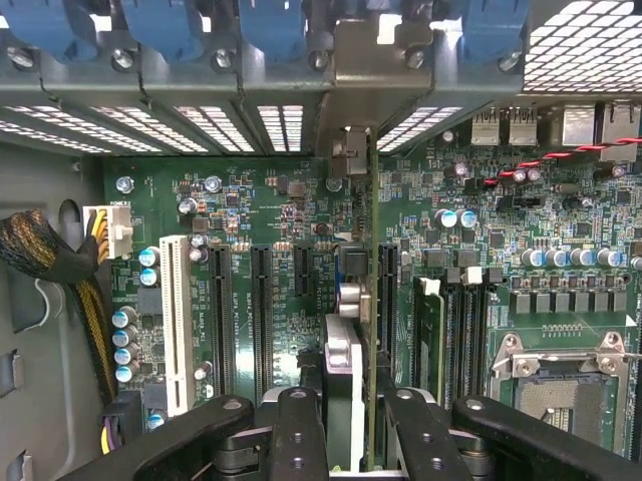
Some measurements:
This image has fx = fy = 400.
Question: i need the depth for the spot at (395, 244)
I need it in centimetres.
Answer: 19.5 centimetres

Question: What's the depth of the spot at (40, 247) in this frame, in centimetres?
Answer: 12.4 centimetres

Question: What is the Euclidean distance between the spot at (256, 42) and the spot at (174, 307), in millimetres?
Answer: 140 millimetres

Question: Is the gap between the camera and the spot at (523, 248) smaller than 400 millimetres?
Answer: yes

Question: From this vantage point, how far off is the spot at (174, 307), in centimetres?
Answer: 18.4 centimetres

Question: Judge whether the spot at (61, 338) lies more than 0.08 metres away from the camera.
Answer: yes

